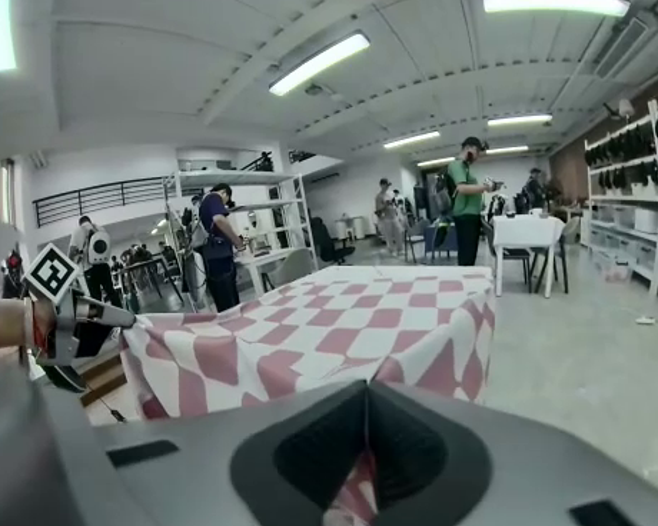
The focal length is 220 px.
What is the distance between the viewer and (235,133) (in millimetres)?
3261

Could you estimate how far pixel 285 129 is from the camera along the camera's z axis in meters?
3.975

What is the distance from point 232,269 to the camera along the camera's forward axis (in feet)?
6.622

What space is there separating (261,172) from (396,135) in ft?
11.602

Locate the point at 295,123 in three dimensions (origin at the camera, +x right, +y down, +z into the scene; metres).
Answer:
(-0.712, -2.622, 3.759)

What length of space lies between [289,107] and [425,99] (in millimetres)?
2305

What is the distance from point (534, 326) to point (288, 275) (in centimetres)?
214.9

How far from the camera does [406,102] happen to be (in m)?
3.119

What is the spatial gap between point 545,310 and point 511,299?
389mm

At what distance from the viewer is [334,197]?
6266 mm

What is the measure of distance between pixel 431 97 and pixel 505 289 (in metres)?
3.376

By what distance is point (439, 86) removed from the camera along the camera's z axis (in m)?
2.514

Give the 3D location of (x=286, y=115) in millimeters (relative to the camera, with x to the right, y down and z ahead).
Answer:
(-810, -2548, 3397)

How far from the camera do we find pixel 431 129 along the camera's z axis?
428.9 cm

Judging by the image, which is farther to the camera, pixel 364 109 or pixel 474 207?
pixel 364 109

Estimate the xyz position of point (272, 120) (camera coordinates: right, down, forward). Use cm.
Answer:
(-107.5, -250.4, 350.0)

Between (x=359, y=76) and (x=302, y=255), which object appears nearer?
(x=302, y=255)

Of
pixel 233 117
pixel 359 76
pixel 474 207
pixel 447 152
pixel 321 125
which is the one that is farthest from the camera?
pixel 447 152

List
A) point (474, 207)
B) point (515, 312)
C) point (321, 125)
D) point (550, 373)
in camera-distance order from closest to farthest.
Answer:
point (550, 373)
point (515, 312)
point (474, 207)
point (321, 125)

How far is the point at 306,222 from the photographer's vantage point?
382.4 cm

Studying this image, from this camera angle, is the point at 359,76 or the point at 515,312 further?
the point at 359,76

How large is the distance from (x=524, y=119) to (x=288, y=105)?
4202 millimetres

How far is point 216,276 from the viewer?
1.917 m
